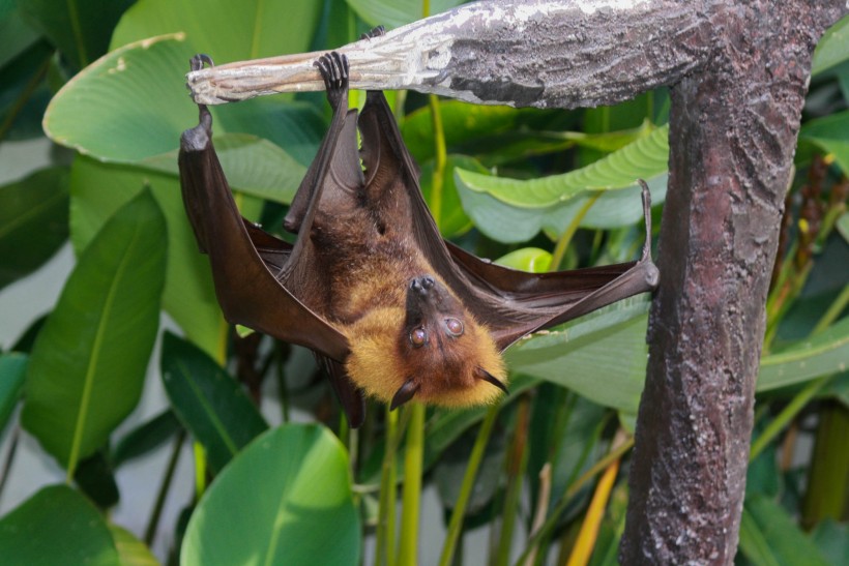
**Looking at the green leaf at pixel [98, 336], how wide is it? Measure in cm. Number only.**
9.1

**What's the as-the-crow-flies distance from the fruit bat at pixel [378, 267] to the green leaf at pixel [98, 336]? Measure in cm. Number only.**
29.7

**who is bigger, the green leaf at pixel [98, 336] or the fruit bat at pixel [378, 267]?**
fruit bat

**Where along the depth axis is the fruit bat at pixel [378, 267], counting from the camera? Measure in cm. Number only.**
102.0

